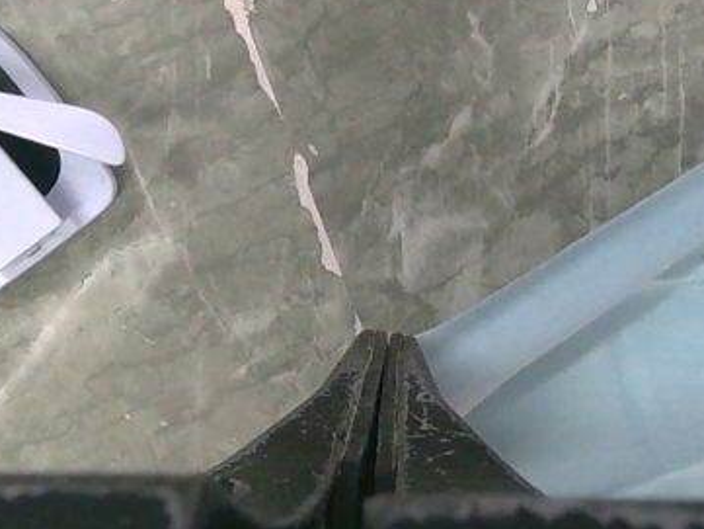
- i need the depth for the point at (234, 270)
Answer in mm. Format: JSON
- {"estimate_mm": 184}
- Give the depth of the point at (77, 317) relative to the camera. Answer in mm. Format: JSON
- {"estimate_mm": 184}
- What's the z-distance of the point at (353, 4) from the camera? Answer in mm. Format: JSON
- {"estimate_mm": 189}
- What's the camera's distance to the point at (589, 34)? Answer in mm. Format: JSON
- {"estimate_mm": 189}
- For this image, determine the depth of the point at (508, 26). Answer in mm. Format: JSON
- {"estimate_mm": 189}
